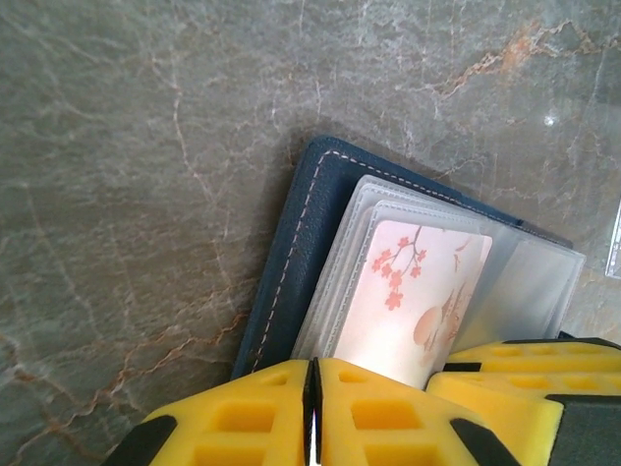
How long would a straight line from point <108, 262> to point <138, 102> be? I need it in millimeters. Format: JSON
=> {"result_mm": 28}
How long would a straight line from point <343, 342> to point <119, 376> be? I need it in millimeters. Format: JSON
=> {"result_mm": 50}
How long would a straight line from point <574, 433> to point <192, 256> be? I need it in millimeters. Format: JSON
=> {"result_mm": 98}
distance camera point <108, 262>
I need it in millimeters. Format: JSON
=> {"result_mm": 68}
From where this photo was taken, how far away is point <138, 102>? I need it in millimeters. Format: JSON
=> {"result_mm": 64}
